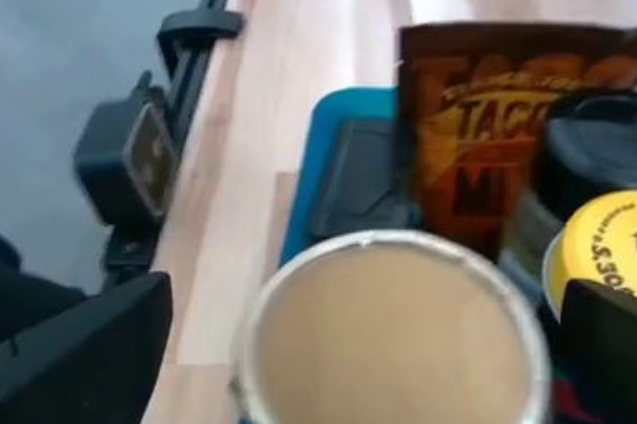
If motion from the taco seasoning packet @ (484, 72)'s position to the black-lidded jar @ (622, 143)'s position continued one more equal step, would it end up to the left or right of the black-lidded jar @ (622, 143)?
right
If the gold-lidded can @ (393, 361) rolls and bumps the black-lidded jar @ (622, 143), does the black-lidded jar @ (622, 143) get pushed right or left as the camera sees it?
right
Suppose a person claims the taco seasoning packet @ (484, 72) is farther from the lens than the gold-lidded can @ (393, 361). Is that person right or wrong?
right
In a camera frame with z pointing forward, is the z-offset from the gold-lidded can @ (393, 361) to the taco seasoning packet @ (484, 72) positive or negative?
positive
